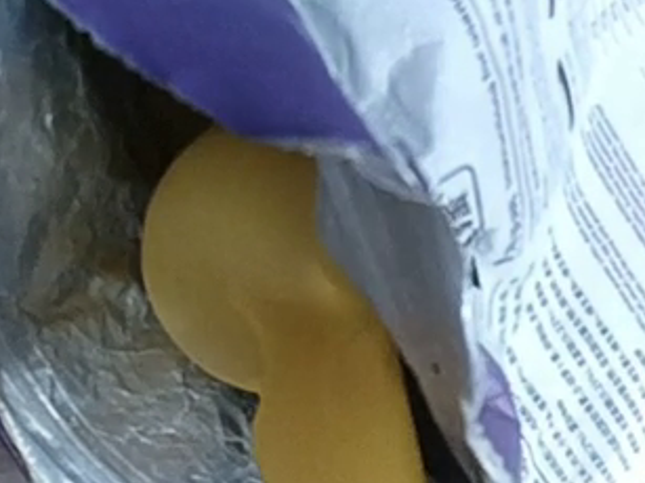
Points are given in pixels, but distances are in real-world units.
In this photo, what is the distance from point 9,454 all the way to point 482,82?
0.456ft

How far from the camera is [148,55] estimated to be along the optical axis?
0.283ft

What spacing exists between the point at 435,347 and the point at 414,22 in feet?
0.155

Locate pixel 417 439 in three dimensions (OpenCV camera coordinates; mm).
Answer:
(13, 27, 93)

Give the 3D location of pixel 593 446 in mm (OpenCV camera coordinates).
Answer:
(74, 58, 180)

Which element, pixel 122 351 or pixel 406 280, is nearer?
pixel 406 280

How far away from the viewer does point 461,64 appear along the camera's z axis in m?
0.104

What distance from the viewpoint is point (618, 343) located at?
0.602 feet

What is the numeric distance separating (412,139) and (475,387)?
0.117 ft

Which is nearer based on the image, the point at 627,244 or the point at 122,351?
the point at 122,351

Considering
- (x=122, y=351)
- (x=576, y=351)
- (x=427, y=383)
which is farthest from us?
(x=576, y=351)

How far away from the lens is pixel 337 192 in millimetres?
106

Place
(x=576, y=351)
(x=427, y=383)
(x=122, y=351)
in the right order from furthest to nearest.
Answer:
(x=576, y=351) → (x=122, y=351) → (x=427, y=383)

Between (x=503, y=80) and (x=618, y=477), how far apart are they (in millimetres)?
131

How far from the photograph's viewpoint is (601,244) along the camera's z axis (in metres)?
0.181

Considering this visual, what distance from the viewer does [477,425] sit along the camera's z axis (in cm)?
9.3

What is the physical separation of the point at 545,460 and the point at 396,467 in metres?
0.104

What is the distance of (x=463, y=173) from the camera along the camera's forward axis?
0.106 metres

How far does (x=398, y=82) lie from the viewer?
9.9 centimetres

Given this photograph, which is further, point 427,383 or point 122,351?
point 122,351

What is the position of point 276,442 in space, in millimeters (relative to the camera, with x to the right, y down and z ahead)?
(-6, 27, 92)

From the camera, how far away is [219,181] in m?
0.119
